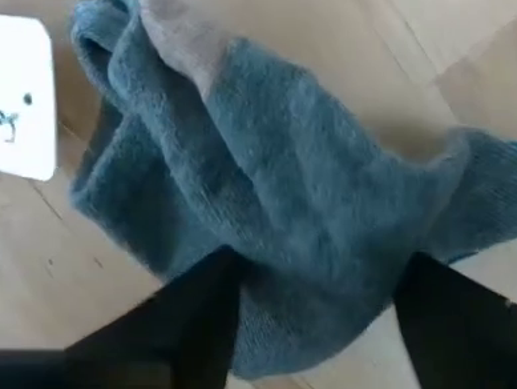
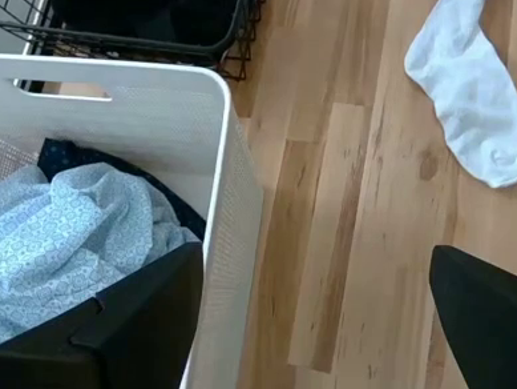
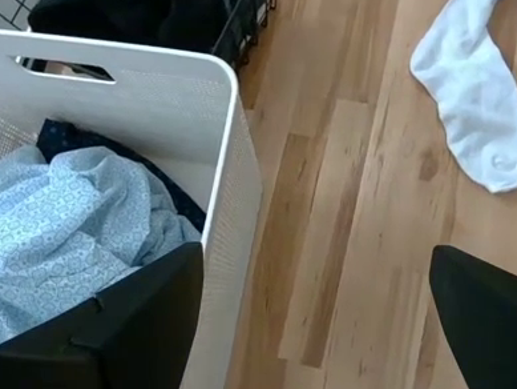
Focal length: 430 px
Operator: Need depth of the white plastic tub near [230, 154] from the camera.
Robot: ~26.3 cm
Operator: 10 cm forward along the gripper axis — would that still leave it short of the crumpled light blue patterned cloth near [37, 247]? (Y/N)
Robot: Y
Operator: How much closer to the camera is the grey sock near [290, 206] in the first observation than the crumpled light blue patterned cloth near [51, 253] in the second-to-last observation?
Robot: 18.7 cm
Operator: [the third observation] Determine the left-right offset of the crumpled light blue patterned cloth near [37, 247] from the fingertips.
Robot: 16.4 cm left
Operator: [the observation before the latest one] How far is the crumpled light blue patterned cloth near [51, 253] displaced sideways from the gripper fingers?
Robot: 16.0 cm left
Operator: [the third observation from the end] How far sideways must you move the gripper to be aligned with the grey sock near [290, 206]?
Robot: 0.8 cm left
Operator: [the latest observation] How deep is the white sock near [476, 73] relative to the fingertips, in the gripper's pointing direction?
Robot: ~37.0 cm
